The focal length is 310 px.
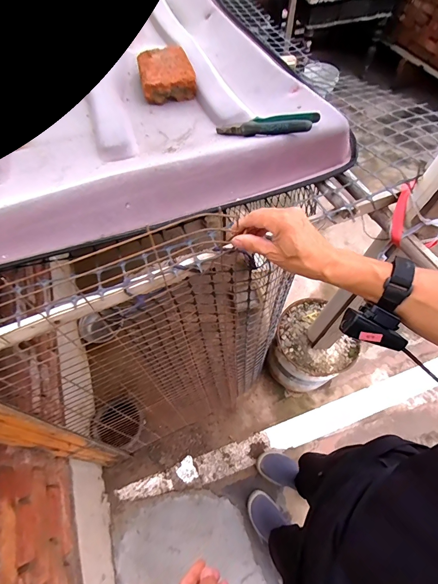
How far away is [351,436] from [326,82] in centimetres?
233.4

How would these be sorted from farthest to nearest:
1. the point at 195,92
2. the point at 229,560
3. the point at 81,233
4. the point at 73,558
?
the point at 229,560 > the point at 73,558 > the point at 195,92 > the point at 81,233

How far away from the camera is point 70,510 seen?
2.930 ft

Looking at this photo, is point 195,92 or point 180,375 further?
point 180,375

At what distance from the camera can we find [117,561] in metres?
1.04

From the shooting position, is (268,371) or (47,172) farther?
(268,371)

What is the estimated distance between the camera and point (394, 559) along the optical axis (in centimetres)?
26.0

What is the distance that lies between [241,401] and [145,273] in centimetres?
100.1

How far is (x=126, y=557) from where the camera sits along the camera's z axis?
105.6 centimetres

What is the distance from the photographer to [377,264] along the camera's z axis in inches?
14.33

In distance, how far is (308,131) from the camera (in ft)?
1.65

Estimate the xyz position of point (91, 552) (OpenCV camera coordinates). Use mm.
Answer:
(-379, 779, 936)

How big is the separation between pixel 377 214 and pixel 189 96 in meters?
0.51

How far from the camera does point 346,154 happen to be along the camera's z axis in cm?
56.0

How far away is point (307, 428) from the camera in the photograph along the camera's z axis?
1.28 m

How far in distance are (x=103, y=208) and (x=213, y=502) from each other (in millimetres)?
1132

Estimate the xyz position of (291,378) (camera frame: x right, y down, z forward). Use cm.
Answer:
(27.7, 33.0, 119.2)

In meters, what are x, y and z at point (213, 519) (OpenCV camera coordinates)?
(-0.019, 0.819, 1.126)

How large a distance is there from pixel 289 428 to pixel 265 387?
7.21 inches

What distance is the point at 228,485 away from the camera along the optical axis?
117.5cm

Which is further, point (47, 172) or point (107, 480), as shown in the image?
point (107, 480)

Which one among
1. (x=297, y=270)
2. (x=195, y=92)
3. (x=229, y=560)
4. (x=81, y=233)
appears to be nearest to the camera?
(x=297, y=270)

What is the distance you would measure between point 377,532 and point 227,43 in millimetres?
1082
